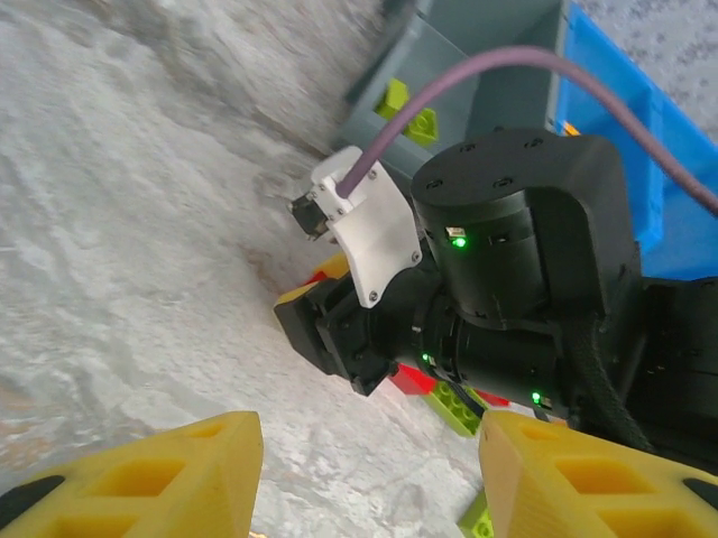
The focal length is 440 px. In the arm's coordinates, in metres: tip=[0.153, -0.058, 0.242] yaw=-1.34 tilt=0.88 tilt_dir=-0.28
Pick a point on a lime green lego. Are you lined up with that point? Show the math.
Lime green lego: pixel (477, 512)
Going straight down, the gripper lands at: (189, 410)
Error right in the picture ~ 0.237 m
Error up in the picture ~ -0.084 m
Picture right, in the arm's axes = (cos(yaw), sin(yaw)) = (cos(-1.34), sin(-1.34)) = (0.229, -0.973)
Picture up, in the arm's axes = (-sin(yaw), cos(yaw)) = (0.973, 0.229)
Move = error right * picture right + error up * picture up = 0.237 * (0.229, -0.973) + (-0.084) * (0.973, 0.229) = (-0.027, -0.250) m
Goal = tip + move = (0.153, -0.058) + (-0.027, -0.250) = (0.126, -0.308) m
Length of the move = sqrt((-0.027)**2 + (-0.250)**2) = 0.251 m
Lined up (within 0.02 m)? 0.251 >= 0.02, so no
